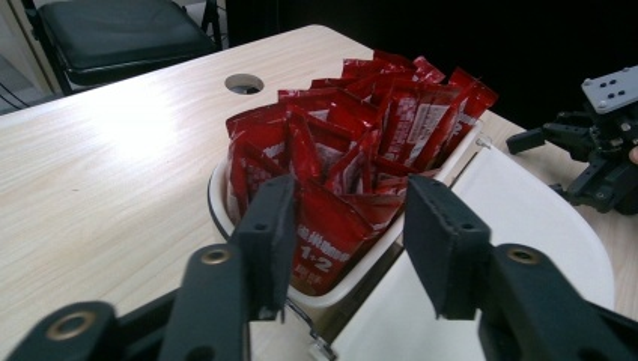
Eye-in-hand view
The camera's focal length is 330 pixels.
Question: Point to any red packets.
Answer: 354,142

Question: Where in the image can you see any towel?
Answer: I don't see the towel anywhere in the frame.

